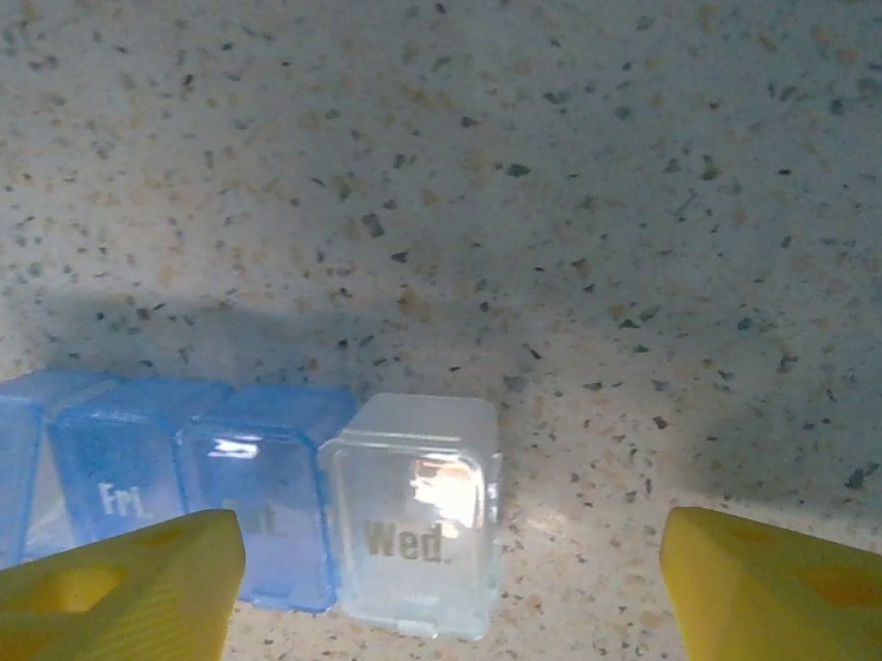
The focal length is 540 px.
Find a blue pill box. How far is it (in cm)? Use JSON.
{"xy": [250, 453], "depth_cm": 9.7}
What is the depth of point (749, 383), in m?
0.093
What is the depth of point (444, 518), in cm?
9.4
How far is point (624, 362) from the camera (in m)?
0.097
